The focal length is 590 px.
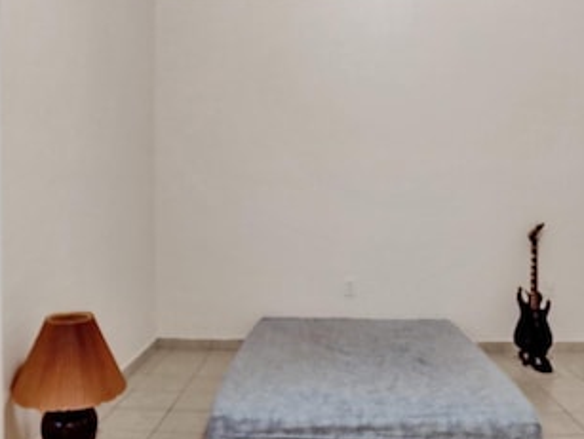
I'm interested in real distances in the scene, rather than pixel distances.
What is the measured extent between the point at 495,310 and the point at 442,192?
3.02ft

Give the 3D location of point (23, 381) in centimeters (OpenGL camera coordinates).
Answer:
(-101, -61, -229)

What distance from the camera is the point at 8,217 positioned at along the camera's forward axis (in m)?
2.32

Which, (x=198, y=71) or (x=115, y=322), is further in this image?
(x=198, y=71)

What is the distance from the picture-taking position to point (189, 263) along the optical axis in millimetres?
4323

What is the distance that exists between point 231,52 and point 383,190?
1487 mm

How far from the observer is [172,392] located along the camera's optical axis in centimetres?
347

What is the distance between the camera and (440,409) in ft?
8.36

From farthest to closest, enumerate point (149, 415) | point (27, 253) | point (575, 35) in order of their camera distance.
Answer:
1. point (575, 35)
2. point (149, 415)
3. point (27, 253)

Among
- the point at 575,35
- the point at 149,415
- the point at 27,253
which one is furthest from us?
the point at 575,35

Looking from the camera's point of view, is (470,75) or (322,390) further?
(470,75)

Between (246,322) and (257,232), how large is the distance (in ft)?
2.14

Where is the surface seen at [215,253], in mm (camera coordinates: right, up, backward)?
(-546, -240, -4304)

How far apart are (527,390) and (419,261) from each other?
1.15 meters

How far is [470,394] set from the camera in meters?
2.69

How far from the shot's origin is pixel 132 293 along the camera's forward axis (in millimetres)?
3788

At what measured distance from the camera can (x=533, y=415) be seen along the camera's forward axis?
250cm

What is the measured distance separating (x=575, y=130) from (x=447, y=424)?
259 centimetres

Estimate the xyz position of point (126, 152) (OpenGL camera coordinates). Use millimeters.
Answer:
(-1026, 422, -3686)

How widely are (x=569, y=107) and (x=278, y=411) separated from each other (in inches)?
119

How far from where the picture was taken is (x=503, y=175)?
13.6ft

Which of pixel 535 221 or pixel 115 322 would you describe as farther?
pixel 535 221

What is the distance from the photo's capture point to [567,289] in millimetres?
4142
